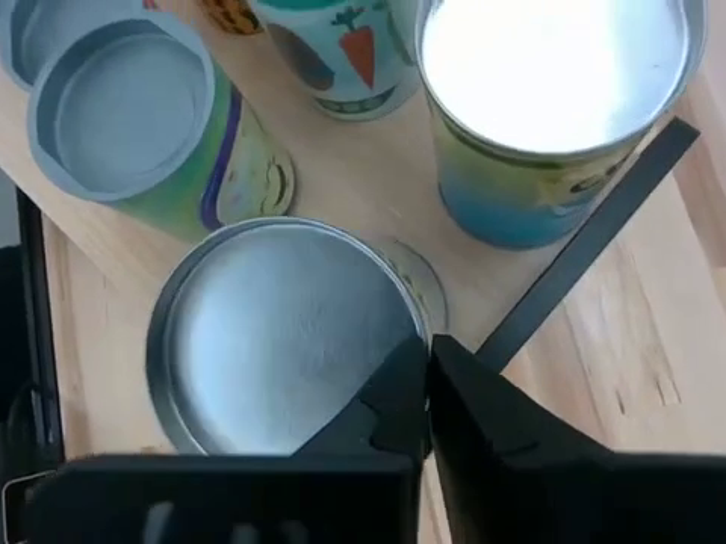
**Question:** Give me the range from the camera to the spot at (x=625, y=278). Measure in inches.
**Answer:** 13.0 in

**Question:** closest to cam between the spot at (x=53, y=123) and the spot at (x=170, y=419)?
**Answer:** the spot at (x=170, y=419)

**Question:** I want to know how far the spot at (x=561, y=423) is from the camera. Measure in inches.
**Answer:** 2.6 in

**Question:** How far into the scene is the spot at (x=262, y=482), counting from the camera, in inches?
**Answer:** 1.3 in

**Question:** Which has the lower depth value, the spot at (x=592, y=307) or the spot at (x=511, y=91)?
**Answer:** the spot at (x=511, y=91)

